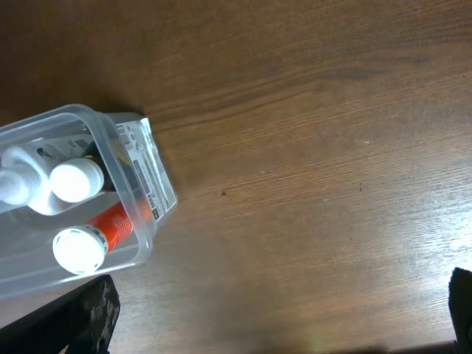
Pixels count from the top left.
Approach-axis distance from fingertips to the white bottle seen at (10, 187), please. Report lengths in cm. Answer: around 12.5 cm
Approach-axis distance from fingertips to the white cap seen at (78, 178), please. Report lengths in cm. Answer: around 12.8 cm
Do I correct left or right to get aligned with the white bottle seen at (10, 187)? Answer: left
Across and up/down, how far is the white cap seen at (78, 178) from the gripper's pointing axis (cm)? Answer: 13.5 cm left, 2.3 cm down
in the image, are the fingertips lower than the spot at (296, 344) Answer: no
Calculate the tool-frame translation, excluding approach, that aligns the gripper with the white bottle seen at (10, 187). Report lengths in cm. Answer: 18.3 cm left, 2.8 cm down
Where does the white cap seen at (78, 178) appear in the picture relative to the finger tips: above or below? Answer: above
